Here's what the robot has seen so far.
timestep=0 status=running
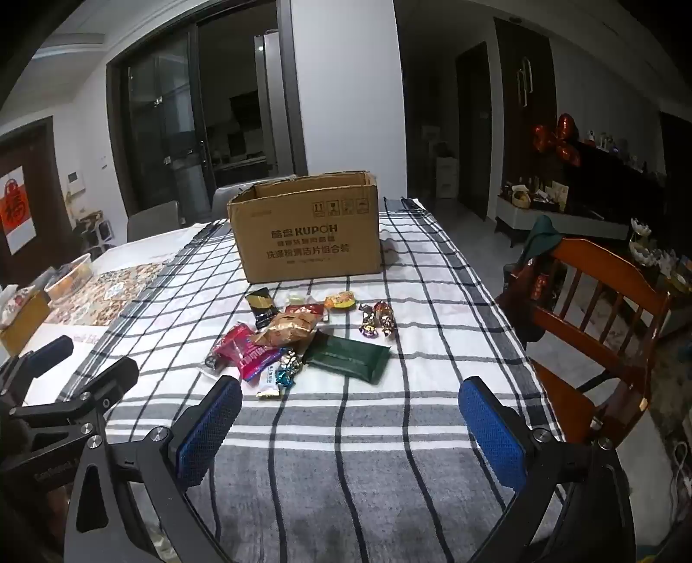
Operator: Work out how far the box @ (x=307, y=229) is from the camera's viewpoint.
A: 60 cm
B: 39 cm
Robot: B
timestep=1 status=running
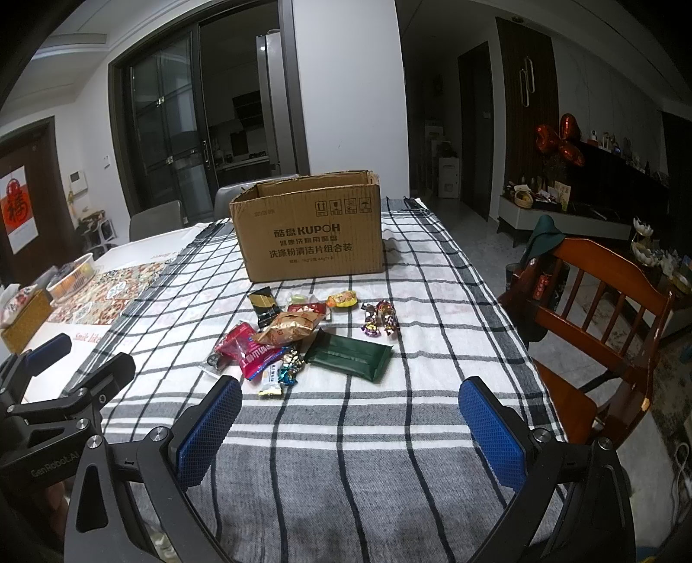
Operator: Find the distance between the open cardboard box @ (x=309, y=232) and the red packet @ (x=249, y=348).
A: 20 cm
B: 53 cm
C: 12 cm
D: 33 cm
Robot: A
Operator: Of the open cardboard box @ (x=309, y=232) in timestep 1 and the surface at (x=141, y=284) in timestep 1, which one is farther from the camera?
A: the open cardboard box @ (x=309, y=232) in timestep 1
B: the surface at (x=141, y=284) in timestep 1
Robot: B
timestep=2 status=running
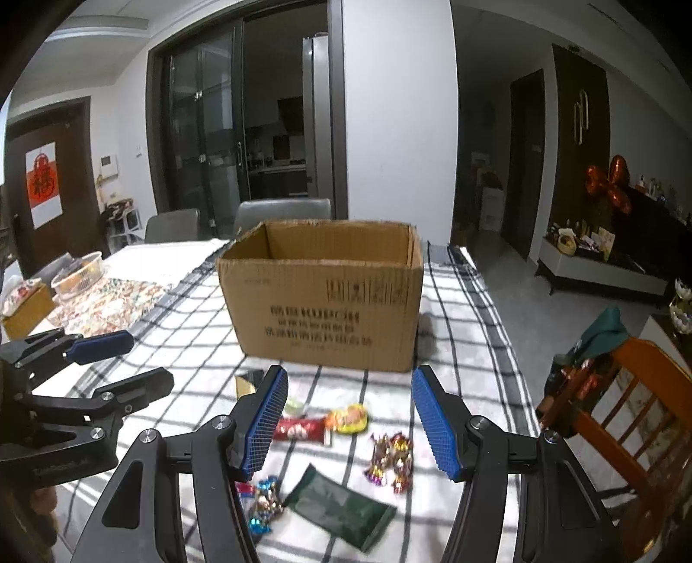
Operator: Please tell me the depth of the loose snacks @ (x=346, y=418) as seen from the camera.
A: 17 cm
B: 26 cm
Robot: B
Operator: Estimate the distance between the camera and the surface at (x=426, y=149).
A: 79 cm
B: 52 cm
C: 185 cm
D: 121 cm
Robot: D
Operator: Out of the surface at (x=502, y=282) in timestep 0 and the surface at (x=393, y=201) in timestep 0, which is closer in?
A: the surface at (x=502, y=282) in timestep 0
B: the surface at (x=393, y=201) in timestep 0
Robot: B
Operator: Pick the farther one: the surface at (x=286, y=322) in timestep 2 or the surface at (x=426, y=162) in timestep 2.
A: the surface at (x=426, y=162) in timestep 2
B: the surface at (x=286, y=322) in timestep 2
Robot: A
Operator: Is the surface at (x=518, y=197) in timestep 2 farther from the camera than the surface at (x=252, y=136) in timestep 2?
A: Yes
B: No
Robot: B
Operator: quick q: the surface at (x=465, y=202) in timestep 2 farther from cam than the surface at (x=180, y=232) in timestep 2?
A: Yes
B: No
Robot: A
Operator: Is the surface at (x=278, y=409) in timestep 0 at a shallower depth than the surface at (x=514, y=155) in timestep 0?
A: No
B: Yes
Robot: B
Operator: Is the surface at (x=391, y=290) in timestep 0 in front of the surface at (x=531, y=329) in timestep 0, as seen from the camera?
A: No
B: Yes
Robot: B
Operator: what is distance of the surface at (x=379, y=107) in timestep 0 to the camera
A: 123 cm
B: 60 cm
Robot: A
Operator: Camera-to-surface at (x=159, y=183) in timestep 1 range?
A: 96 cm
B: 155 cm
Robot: B
